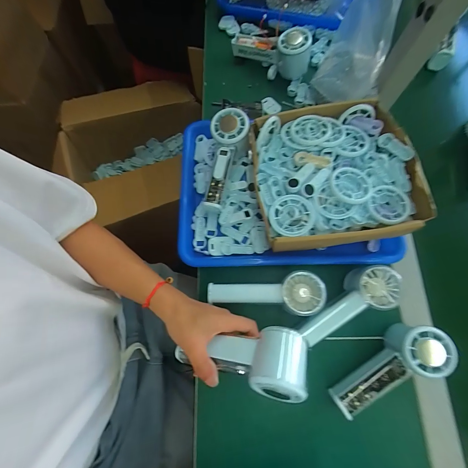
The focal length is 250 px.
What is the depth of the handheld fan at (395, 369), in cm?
31.6
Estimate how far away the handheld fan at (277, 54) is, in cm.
46.5
